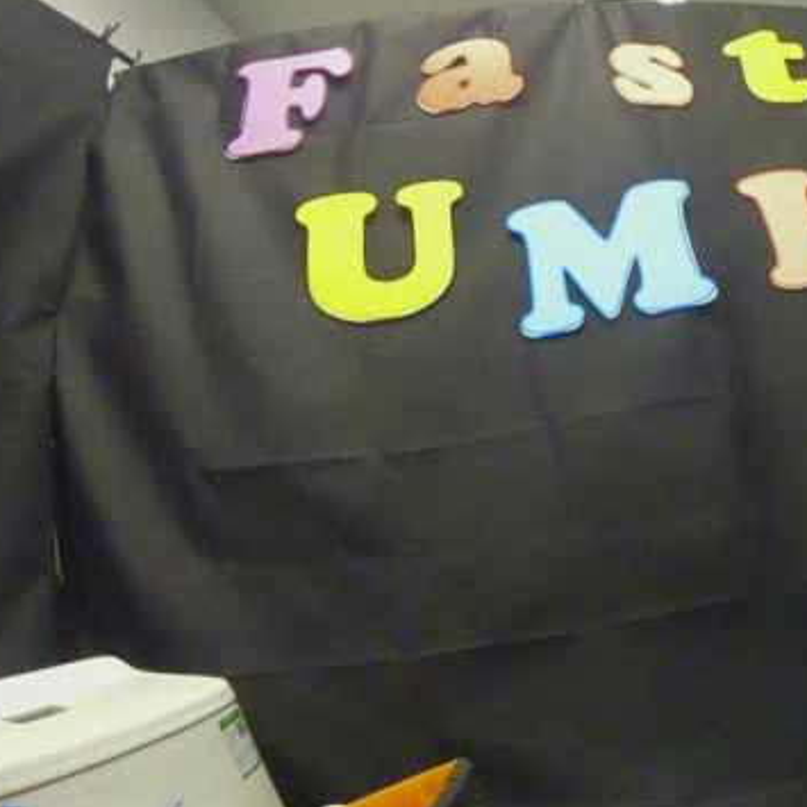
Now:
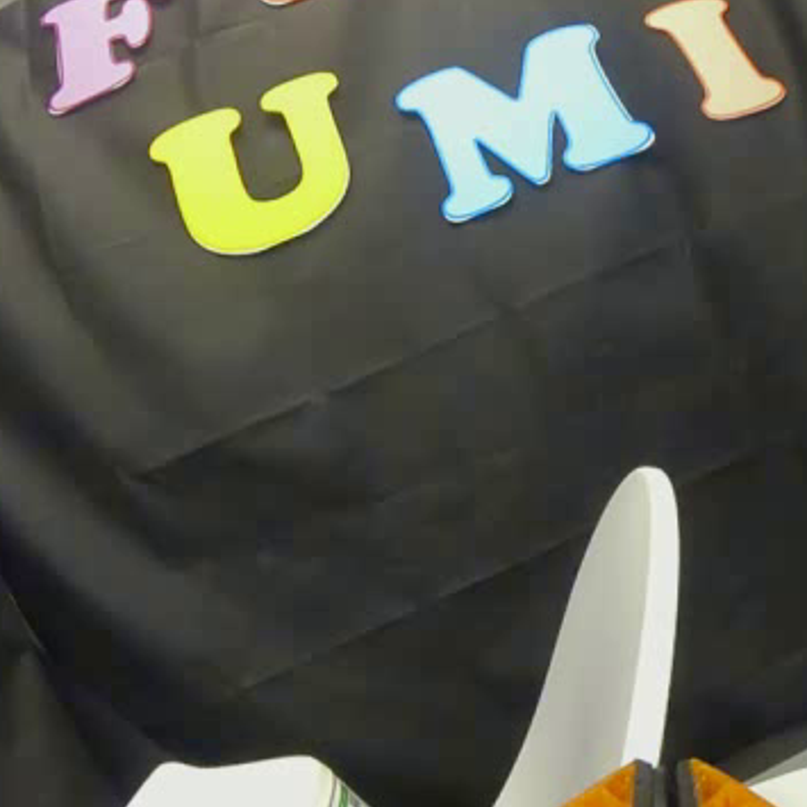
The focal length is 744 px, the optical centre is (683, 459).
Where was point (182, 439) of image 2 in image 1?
[243, 458]
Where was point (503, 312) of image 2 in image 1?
[550, 422]
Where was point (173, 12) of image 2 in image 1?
[345, 96]
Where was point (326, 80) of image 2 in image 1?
[453, 188]
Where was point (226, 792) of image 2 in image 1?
[137, 679]
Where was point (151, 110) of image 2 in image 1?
[306, 178]
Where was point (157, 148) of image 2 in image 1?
[303, 212]
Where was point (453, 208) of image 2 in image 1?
[530, 323]
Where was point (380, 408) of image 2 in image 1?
[419, 478]
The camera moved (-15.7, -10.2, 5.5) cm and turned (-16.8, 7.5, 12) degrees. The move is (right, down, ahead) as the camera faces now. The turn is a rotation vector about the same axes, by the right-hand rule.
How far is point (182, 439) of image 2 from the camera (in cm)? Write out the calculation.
Same point in image 1: (243, 458)
Lens distortion: too large to triangulate
Estimated depth ≈ 91.1 cm
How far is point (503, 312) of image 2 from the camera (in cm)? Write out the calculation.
Same point in image 1: (550, 422)
Lens distortion: too large to triangulate
Estimated depth ≈ 108.3 cm
